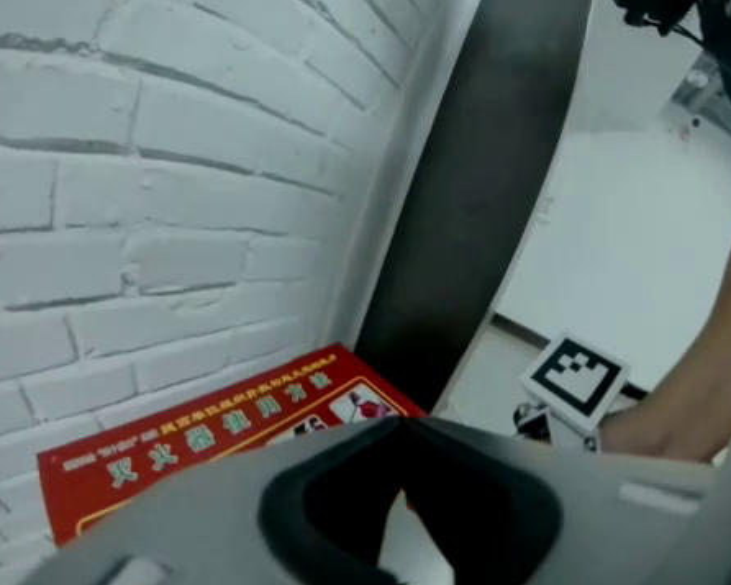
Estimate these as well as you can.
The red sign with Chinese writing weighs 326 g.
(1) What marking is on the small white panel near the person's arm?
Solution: It has a black square marker with a blocky black and white pattern inside.
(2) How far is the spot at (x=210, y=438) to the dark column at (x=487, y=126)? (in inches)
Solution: 20.3
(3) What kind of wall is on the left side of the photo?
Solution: It is a brick wall painted white.
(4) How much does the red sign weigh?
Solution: 326 g
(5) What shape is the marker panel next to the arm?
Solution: Square
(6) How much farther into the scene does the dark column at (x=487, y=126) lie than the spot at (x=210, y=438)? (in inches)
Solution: 5.5
